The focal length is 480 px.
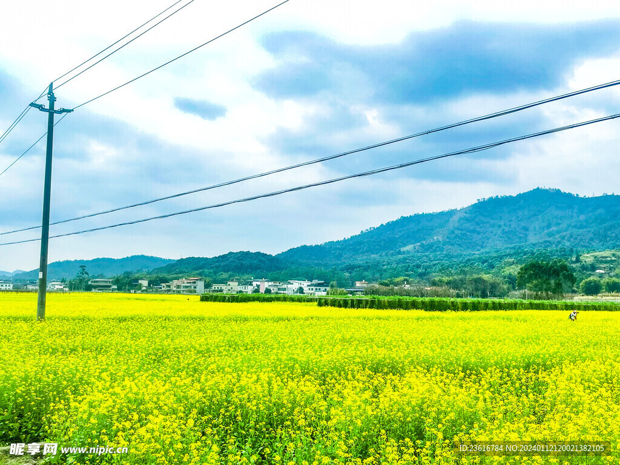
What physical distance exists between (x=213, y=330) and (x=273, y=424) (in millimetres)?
12595

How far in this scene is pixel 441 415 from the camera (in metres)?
7.98

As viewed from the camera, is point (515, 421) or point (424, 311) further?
point (424, 311)

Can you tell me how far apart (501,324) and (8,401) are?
72.9 feet

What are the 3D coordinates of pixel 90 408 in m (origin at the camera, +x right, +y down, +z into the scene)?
(-3.70, 2.97, 8.12)

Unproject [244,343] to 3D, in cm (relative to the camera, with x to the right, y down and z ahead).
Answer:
(-214, 365, 1582)

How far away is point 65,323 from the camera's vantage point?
2145cm

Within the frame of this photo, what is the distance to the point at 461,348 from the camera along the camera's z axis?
1447 cm

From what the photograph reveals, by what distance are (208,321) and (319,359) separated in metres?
14.6

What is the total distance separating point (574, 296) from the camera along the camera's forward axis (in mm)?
73438

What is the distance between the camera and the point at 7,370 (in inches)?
396

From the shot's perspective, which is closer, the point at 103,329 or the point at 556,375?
the point at 556,375

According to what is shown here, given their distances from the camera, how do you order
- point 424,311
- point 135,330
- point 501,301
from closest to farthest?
point 135,330
point 424,311
point 501,301

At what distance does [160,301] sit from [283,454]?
131 ft

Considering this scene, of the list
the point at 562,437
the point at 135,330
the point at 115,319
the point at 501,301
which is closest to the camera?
the point at 562,437

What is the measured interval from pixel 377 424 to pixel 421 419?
2.78ft

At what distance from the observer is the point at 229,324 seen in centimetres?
2356

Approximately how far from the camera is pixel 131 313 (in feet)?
87.6

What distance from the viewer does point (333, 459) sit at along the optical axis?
22.3ft

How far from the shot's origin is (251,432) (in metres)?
7.67

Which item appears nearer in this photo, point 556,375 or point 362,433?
point 362,433

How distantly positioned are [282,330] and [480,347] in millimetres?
8363

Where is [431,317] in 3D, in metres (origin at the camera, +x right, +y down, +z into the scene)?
(7.60, 5.33, 30.19)
